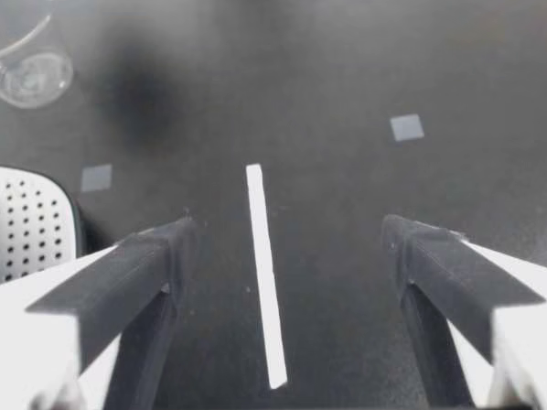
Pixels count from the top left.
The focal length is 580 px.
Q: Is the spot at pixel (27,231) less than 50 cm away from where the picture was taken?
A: Yes.
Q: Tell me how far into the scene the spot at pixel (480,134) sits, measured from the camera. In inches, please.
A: 14.5 in.
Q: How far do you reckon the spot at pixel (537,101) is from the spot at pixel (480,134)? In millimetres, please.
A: 46 mm.
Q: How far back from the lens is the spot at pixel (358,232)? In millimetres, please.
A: 347 mm.
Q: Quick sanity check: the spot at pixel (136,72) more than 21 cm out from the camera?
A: Yes.
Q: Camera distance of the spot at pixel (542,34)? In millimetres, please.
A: 400 mm.
